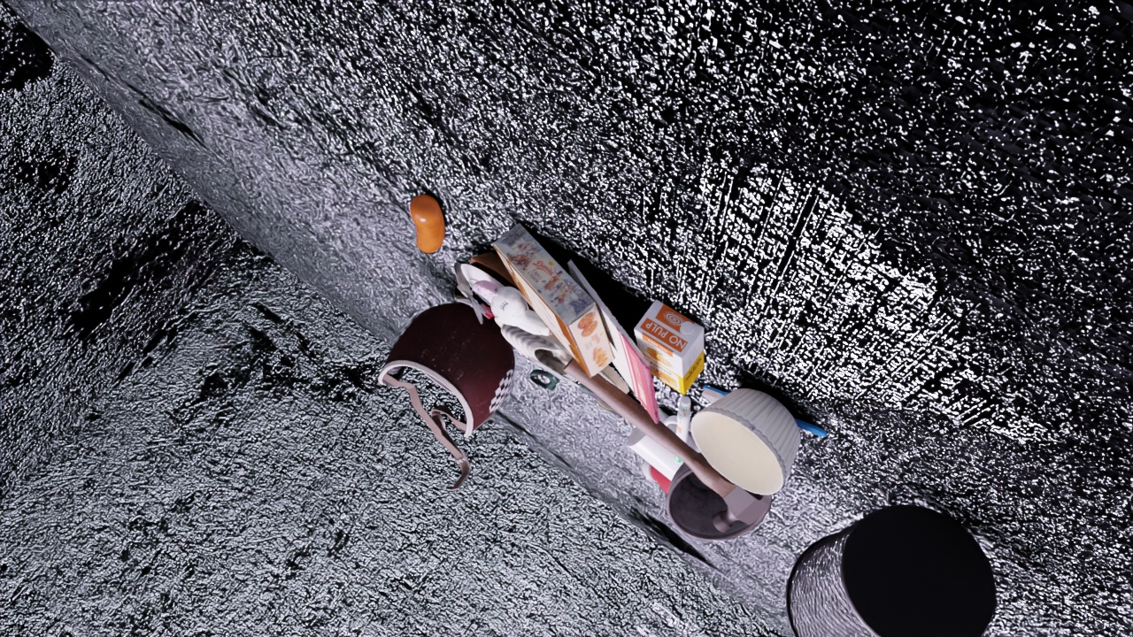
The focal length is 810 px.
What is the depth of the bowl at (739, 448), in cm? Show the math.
Endpoints: (695, 414), (782, 487)
Physical size ≈ 12.2 cm
Size in pixels = sqrt((782 - 695)^2 + (487 - 414)^2) = 114 px
Distance = focal length * physical size / size in pixels = 810 * 12.2 / 114 = 86.7 cm
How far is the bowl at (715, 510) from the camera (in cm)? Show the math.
Endpoints: (670, 485), (762, 520)
Physical size ≈ 14.1 cm
Size in pixels = sqrt((762 - 670)^2 + (520 - 485)^2) = 98 px
Distance = focal length * physical size / size in pixels = 810 * 14.1 / 98 = 116.5 cm
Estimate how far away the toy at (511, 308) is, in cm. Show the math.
Endpoints: (474, 284), (550, 334)
Physical size ≈ 12.0 cm
Size in pixels = sqrt((550 - 474)^2 + (334 - 284)^2) = 91 px
Distance = focal length * physical size / size in pixels = 810 * 12.0 / 91 = 106.8 cm
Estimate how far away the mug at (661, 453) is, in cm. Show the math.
Endpoints: (633, 429), (677, 471)
Physical size ≈ 9.0 cm
Size in pixels = sqrt((677 - 633)^2 + (471 - 429)^2) = 61 px
Distance = focal length * physical size / size in pixels = 810 * 9.0 / 61 = 119.5 cm
